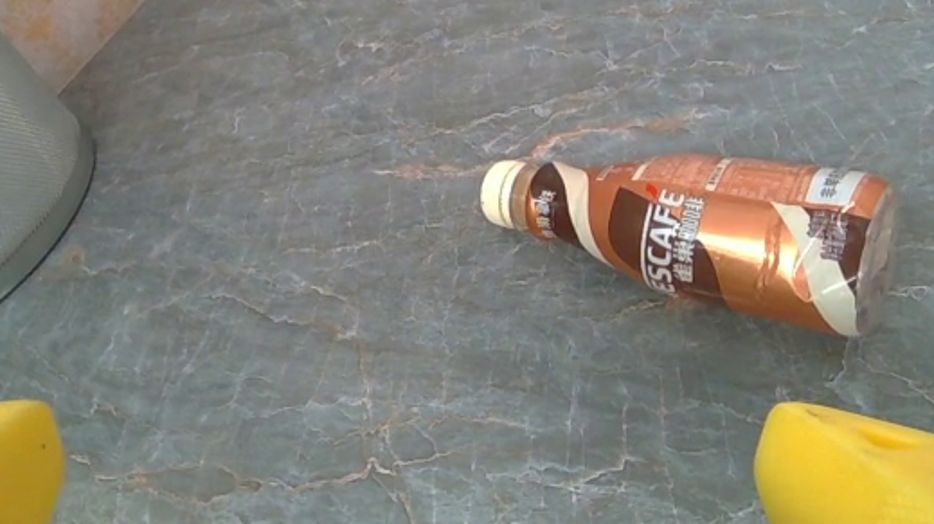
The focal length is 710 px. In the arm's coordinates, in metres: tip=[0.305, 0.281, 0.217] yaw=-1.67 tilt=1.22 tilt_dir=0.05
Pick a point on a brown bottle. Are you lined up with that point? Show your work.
Brown bottle: pixel (706, 240)
Where the gripper would land if it went straight down: below the image
Offset right in the image ≈ 0.060 m
Offset up in the image ≈ 0.115 m
Image right, in the arm's axes = (cos(yaw), sin(yaw)) = (cos(-1.67), sin(-1.67)) = (-0.099, -0.995)
Image up, in the arm's axes = (-sin(yaw), cos(yaw)) = (0.995, -0.099)
Move = offset right × image right + offset up × image up = 0.060 × (-0.099, -0.995) + 0.115 × (0.995, -0.099) = (0.108, -0.071) m
Target = tip + move = (0.305, 0.281) + (0.108, -0.071) = (0.413, 0.210) m
Distance to move = √(0.108² + (-0.071)²) = 0.129 m
Lined up (within 0.02 m)? 0.129 ≥ 0.02, so no
